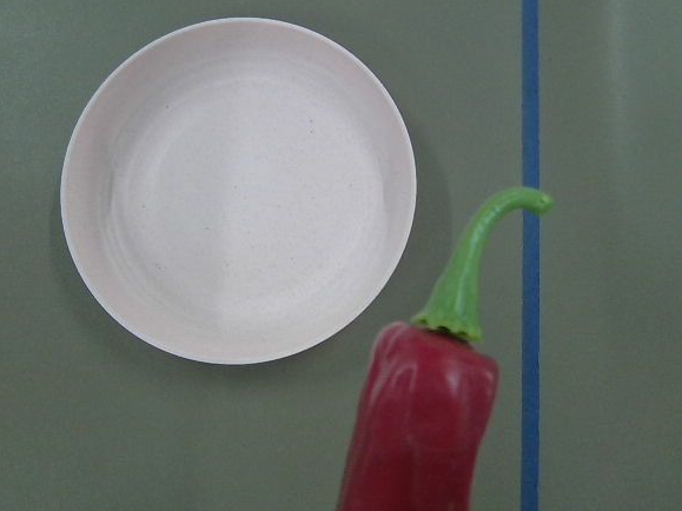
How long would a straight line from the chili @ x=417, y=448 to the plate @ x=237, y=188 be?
That's roughly 244mm.
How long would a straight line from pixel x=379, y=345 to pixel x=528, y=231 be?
That's roughly 225mm.
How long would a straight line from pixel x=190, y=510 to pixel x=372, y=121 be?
That's roughly 248mm.
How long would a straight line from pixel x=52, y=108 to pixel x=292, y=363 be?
That's roughly 221mm.
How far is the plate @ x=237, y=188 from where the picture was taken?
Roughly 333mm.
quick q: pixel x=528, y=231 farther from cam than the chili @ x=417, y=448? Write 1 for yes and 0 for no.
1
